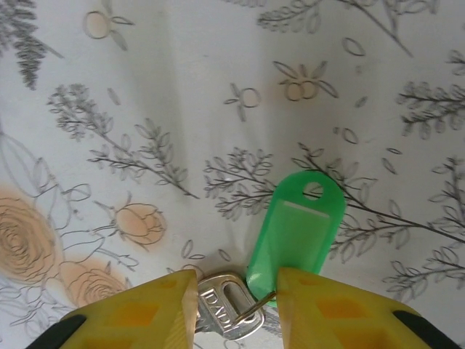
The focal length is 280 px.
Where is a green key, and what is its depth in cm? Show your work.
Location: (299, 228)
Edge pixels: (262, 226), (328, 249)
Size in the image = sqrt((328 - 262)^2 + (249 - 226)^2) = 70 px
True size ≈ 2.2 cm
Distance = focal length * true size / size in the image = 280 * 2.2 / 70 = 8.8 cm
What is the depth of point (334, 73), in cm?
7.7
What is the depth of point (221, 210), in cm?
9.3
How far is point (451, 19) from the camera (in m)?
0.070
